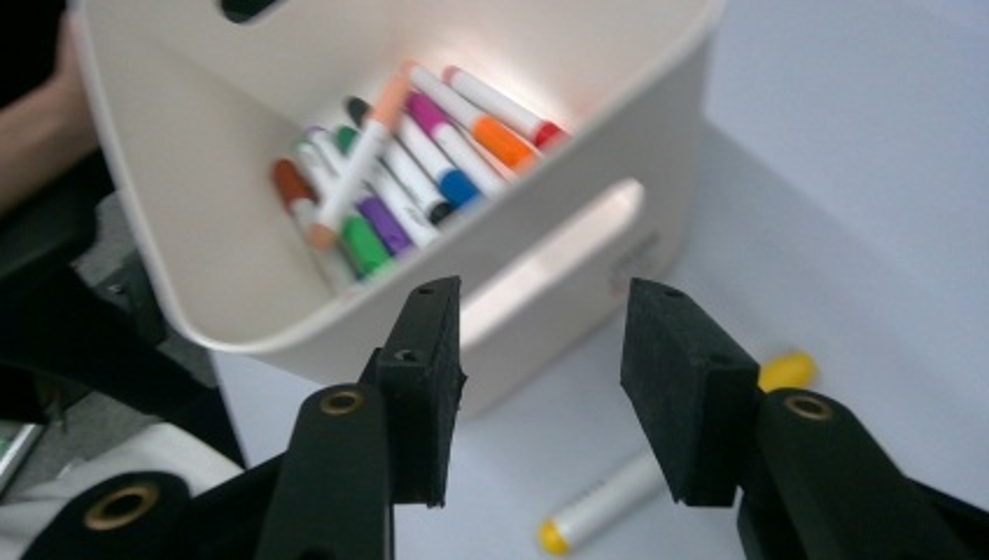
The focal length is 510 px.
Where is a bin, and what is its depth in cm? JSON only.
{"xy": [211, 87], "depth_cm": 29.3}
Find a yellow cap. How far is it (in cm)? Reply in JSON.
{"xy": [787, 369], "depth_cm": 21.0}
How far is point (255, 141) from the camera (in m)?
0.32
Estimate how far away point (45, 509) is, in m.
0.35
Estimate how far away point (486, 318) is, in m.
0.27
